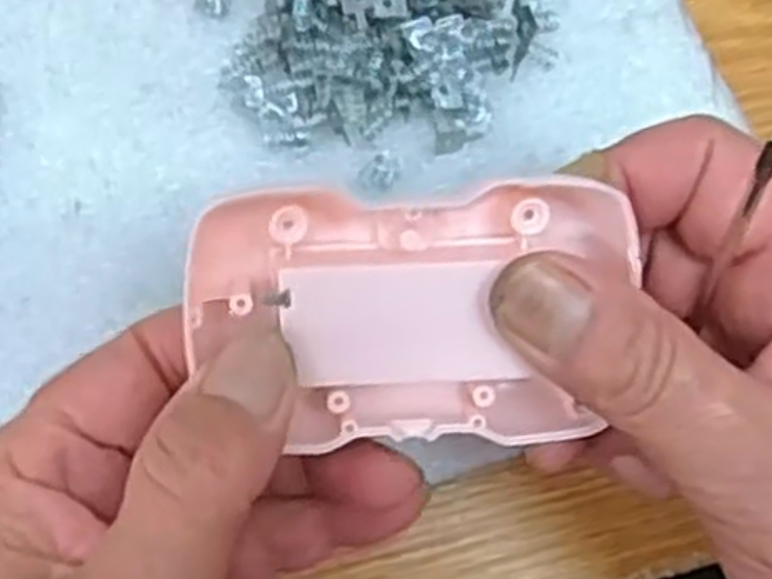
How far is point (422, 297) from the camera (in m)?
0.204
